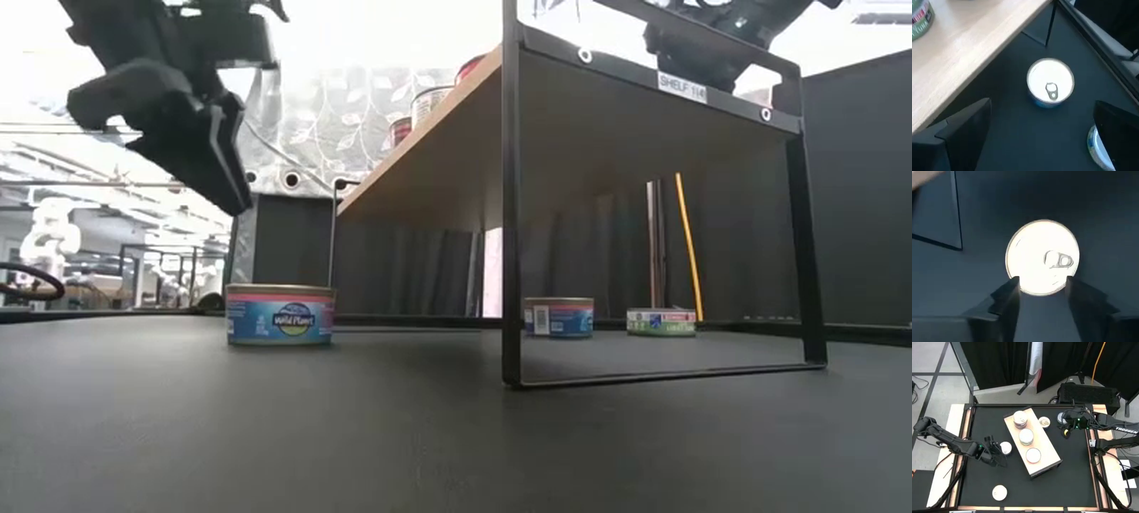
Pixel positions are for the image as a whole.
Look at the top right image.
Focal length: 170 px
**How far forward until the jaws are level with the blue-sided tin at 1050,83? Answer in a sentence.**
The fingertips would come level with the blue-sided tin at 1050,83 after a forward move of 18.5 cm.

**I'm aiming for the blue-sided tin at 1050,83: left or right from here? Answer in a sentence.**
Relative to the end effector, the blue-sided tin at 1050,83 falls on the right.

